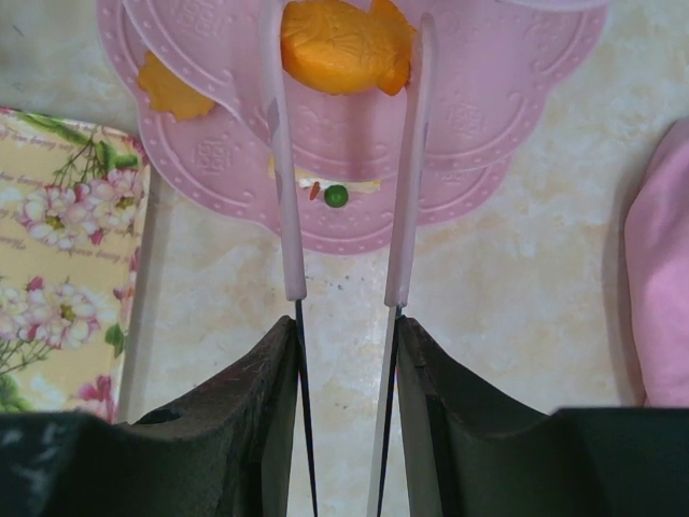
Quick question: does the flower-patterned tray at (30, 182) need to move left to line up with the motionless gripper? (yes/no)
no
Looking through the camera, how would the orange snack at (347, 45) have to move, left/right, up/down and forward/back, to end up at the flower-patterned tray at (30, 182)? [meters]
0.180 m to the left, then 0.021 m down, then 0.116 m forward
